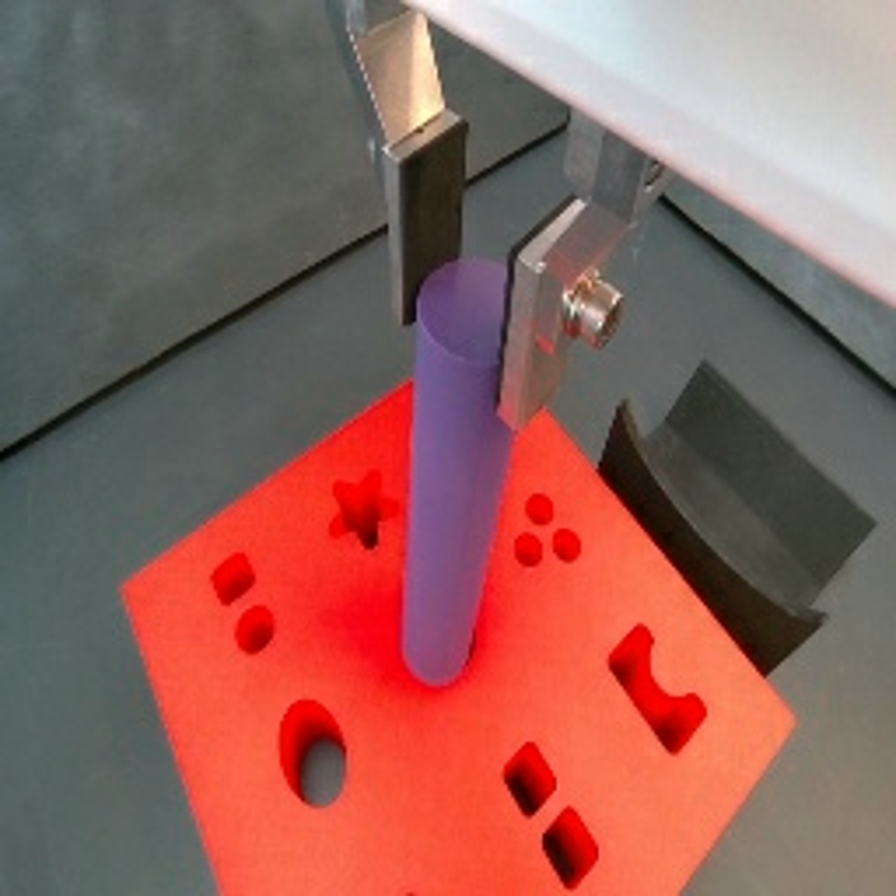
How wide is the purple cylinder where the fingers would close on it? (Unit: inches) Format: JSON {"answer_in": 1.1}
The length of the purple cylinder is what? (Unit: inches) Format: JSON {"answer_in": 5.7}
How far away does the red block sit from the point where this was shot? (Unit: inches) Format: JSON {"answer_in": 9.5}
